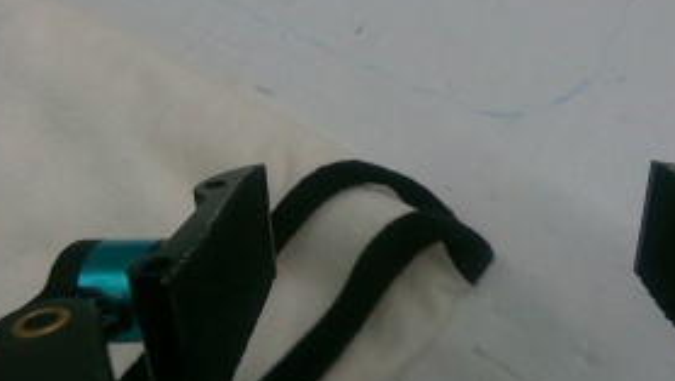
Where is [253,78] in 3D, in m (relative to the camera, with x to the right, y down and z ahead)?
(-0.026, -0.036, 0.174)

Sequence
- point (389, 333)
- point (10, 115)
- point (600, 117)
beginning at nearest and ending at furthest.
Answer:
point (389, 333) < point (600, 117) < point (10, 115)

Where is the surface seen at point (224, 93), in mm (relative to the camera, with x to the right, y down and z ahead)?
(-34, -29, 166)

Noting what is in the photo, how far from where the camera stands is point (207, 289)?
77 mm

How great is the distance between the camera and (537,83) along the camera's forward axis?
162 mm

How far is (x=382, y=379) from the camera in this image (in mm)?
122

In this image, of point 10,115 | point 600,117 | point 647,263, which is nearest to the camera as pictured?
point 647,263

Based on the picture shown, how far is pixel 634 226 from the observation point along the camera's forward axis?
134 millimetres

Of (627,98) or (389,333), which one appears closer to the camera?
(389,333)

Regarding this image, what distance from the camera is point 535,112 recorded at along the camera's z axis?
0.156 metres

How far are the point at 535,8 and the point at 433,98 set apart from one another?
0.181 feet

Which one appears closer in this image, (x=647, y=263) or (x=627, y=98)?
(x=647, y=263)

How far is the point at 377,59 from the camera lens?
17.3cm

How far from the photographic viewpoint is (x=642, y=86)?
0.157 m

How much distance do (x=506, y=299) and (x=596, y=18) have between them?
109 mm

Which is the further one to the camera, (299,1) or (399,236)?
(299,1)

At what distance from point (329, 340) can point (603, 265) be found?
7.3 centimetres

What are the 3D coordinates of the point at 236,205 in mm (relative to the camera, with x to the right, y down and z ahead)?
(-16, 2, 89)

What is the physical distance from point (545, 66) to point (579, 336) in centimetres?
8.8

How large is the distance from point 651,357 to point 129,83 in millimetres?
168

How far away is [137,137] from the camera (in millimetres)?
161

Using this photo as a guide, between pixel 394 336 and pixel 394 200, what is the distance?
3.6cm

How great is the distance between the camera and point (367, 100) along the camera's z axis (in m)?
0.165
